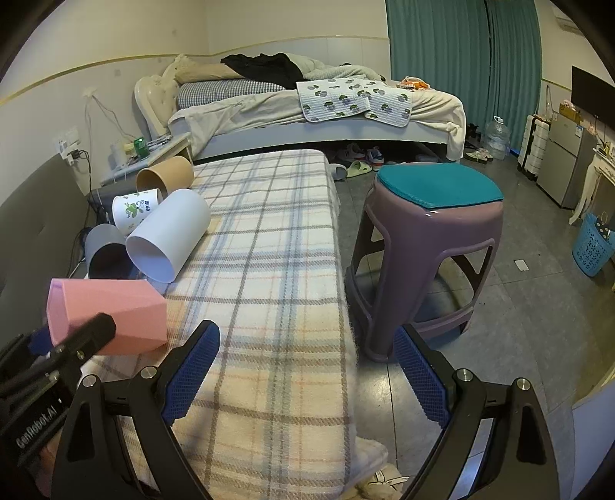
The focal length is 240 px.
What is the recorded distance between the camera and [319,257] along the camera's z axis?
245mm

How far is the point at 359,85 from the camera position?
44.78 inches

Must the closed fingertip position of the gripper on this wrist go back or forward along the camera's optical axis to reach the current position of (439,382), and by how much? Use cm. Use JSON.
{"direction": "back", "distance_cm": 6.5}

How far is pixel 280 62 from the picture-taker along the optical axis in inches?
48.07

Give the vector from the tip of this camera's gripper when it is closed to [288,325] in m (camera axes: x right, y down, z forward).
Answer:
(-0.017, 0.019, 0.061)

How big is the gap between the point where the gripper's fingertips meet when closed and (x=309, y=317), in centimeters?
6.6

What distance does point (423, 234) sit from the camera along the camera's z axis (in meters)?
0.40

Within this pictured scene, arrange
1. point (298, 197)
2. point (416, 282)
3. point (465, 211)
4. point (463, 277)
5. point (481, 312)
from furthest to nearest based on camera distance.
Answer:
1. point (463, 277)
2. point (481, 312)
3. point (416, 282)
4. point (465, 211)
5. point (298, 197)

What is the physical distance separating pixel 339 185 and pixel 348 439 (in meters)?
1.44

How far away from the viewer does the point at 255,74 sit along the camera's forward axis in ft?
3.97

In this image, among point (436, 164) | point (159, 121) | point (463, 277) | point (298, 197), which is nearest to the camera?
point (298, 197)

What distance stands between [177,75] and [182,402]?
6.961ft

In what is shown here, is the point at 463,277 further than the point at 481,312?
Yes

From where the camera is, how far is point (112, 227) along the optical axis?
24.0cm

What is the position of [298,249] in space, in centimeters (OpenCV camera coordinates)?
(-0.9, -1.0, 25.6)

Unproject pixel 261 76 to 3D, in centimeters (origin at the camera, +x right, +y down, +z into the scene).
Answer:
(-30.3, -120.2, 121.1)

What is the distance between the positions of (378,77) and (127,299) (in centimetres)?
194.9

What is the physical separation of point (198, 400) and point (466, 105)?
3691 millimetres

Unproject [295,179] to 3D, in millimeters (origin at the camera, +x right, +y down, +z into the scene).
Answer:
(-20, -132, 382)

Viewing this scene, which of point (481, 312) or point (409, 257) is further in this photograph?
point (481, 312)

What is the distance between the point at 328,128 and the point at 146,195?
48.12 inches

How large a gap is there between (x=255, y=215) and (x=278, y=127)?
1176mm

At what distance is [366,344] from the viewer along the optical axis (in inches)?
25.62

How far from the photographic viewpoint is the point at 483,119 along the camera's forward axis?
7.264ft

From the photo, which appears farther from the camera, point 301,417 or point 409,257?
point 409,257

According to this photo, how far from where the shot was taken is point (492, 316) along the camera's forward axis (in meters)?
0.67

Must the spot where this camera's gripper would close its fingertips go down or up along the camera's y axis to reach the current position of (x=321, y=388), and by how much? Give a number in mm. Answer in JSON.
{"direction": "down", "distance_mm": 55}
